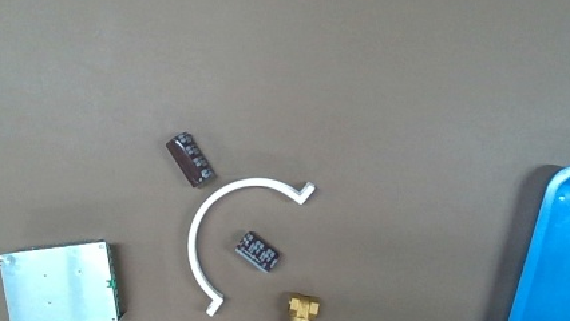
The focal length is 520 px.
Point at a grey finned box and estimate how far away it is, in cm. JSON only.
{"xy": [60, 288], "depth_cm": 60.8}
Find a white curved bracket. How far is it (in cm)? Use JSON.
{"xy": [250, 182], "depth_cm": 61.8}
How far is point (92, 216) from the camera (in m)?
0.635
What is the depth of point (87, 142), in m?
0.626
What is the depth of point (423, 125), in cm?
61.9
